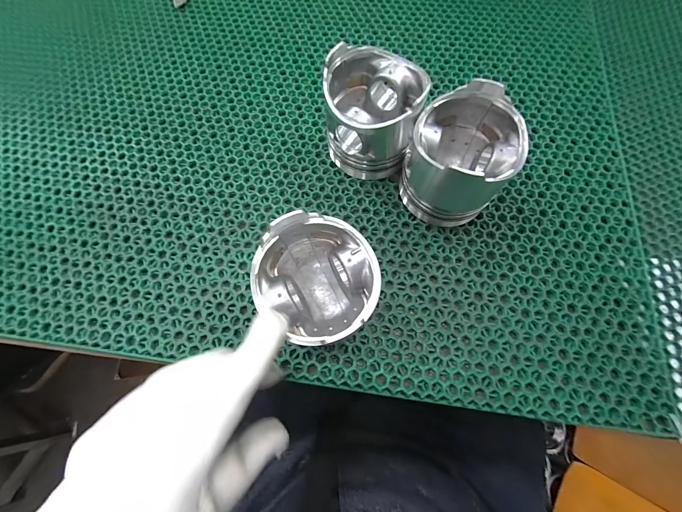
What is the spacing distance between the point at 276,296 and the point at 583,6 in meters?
0.546

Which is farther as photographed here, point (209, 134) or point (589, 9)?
point (589, 9)

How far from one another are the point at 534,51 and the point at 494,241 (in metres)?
0.268

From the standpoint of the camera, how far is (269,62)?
1.199ft

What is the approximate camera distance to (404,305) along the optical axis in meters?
0.269

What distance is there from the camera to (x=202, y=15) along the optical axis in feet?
1.295

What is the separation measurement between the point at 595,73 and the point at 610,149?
0.111m

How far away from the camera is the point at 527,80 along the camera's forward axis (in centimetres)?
34.8

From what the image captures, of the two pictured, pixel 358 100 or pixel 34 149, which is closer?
pixel 358 100

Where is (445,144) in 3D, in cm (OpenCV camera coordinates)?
(10.4, -11.1, 28.8)

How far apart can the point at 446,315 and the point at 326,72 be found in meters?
0.240

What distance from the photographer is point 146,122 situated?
34.0 centimetres

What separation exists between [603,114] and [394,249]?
0.296m

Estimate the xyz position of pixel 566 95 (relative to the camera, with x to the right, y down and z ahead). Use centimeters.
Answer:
(26.6, -18.9, 34.1)

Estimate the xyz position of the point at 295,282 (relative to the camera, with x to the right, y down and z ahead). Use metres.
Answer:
(-0.040, 0.023, 0.255)

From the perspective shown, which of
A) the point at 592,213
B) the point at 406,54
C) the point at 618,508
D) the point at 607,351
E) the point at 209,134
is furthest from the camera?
the point at 618,508

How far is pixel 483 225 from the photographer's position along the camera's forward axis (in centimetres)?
29.1

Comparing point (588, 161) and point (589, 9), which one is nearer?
point (588, 161)

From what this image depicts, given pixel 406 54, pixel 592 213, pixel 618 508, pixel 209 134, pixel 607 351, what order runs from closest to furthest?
pixel 607 351, pixel 592 213, pixel 209 134, pixel 406 54, pixel 618 508

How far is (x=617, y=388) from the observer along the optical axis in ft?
0.799

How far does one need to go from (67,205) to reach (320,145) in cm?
27.7

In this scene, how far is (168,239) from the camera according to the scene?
0.965 feet

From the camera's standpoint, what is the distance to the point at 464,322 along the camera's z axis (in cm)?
26.3
